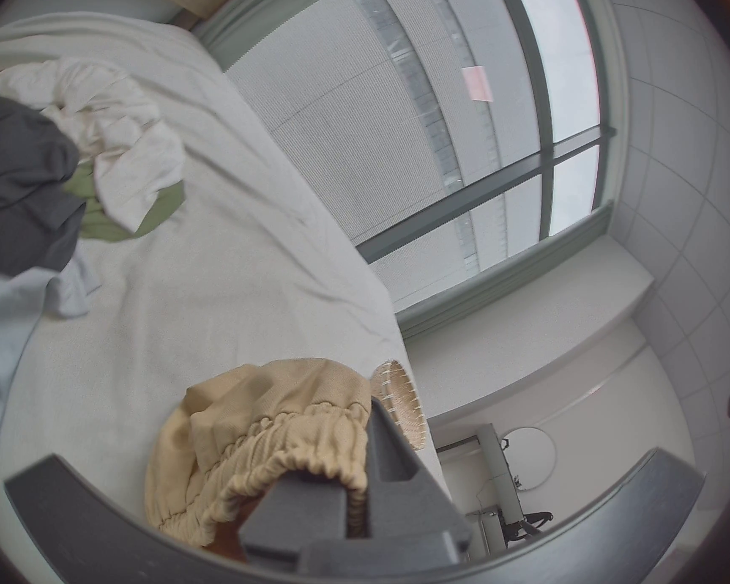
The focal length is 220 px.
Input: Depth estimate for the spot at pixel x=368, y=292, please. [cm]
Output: That's 110.6cm.
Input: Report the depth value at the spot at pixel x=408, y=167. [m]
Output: Estimated at 1.197m.
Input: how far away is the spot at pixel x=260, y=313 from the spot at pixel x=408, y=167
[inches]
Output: approx 48.9in
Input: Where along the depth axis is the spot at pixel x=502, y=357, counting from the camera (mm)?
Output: Roughly 1703mm from the viewpoint.
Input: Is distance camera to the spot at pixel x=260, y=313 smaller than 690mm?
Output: yes
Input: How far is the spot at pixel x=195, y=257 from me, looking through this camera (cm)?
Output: About 25.3cm.
